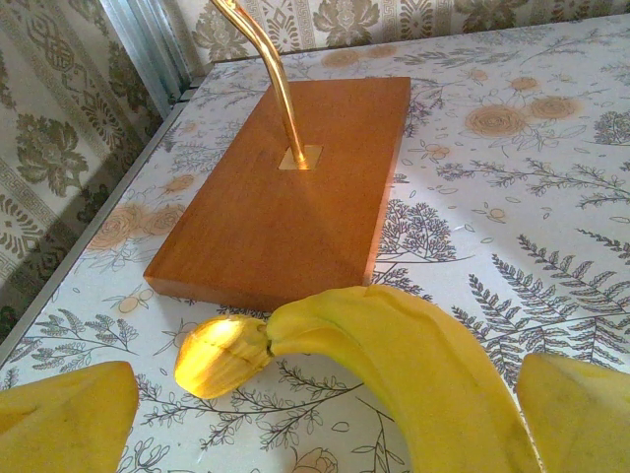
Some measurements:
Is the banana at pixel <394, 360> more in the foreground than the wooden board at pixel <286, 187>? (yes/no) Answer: yes
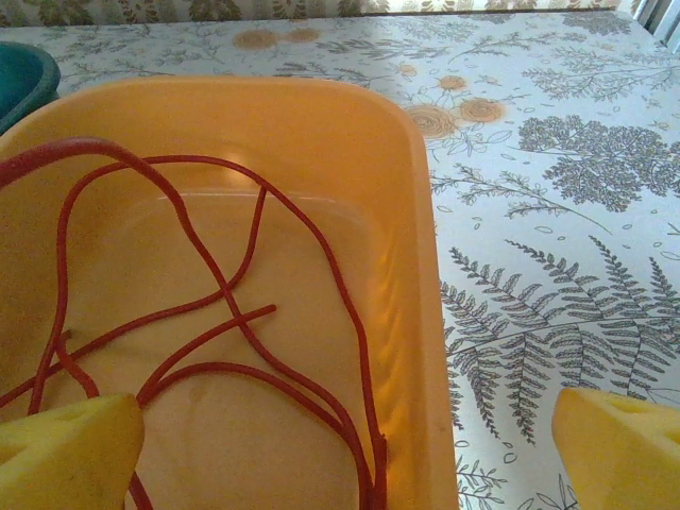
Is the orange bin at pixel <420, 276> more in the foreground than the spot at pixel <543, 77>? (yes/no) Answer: yes
